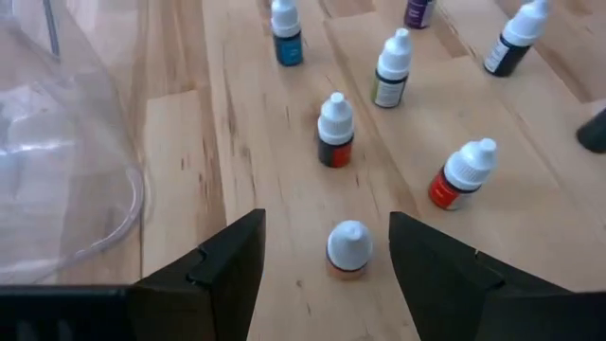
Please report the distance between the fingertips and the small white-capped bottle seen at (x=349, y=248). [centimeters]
1.2 cm
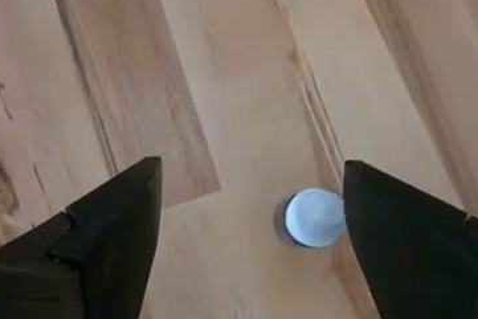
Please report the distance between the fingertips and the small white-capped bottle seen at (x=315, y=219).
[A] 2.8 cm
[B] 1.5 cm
A
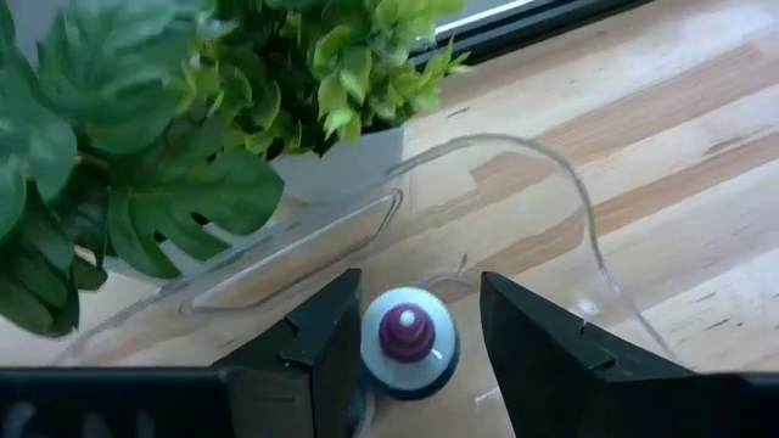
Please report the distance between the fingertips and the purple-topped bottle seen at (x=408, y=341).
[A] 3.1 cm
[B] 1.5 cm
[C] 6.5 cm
B
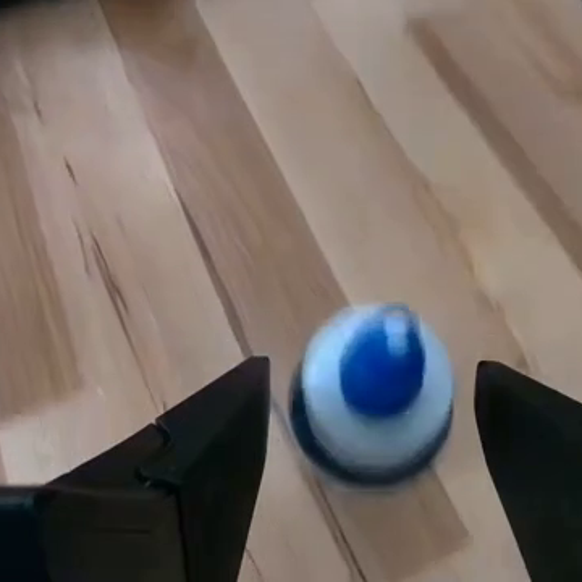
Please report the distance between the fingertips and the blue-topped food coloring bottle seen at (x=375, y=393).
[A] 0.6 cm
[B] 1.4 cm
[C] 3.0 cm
C
